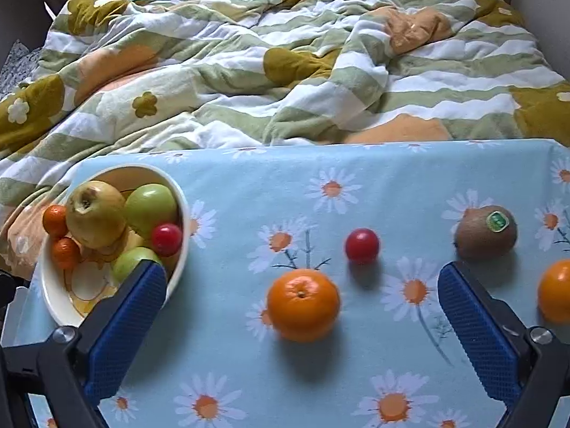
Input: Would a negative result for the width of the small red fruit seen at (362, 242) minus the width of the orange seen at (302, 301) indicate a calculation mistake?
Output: No.
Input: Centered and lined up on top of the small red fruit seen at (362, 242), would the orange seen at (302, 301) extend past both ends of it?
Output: Yes.
